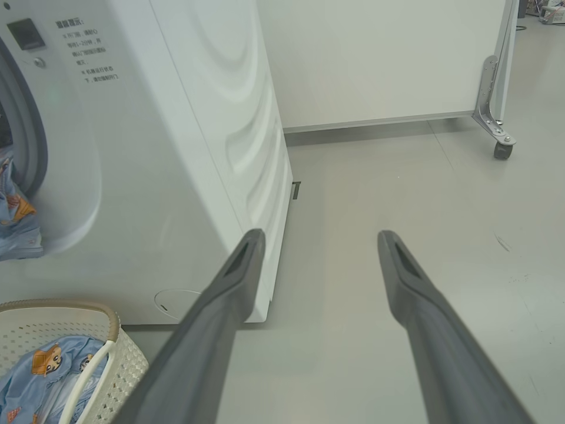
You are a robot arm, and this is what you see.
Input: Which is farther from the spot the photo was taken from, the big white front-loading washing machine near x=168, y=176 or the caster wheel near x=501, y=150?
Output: caster wheel
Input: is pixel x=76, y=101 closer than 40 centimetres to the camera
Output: yes
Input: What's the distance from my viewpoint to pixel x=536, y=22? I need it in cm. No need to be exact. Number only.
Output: 187
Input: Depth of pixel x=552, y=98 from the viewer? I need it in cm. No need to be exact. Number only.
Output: 99
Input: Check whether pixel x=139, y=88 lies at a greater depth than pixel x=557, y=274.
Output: no
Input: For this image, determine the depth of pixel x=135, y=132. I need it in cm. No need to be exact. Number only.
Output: 28
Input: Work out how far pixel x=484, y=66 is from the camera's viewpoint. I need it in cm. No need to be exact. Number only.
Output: 76
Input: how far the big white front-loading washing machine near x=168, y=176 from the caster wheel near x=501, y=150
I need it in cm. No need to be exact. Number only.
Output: 87
